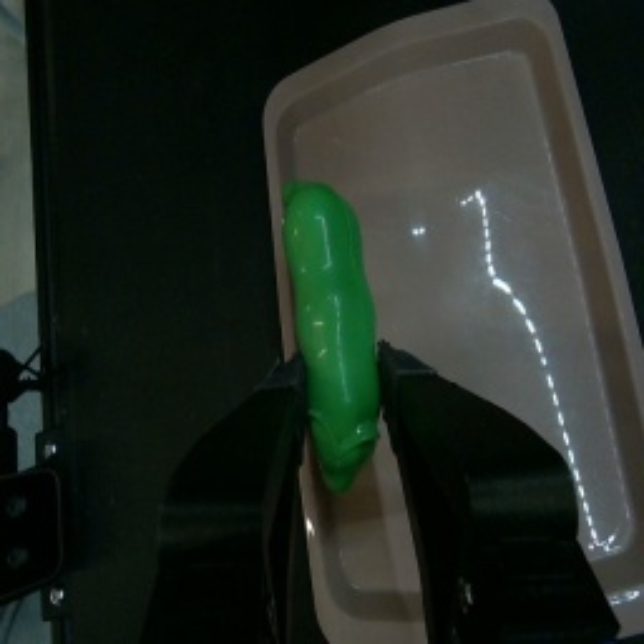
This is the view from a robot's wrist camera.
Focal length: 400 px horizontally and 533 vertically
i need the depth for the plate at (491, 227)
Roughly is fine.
0.17 meters.
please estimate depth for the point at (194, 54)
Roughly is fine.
0.23 meters.
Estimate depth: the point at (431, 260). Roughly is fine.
0.17 meters.
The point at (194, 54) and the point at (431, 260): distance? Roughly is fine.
0.16 meters.
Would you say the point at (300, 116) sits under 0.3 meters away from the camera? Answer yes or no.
Yes.
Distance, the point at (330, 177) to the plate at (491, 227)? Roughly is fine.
0.07 meters.
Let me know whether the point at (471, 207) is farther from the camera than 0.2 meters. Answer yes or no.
No.
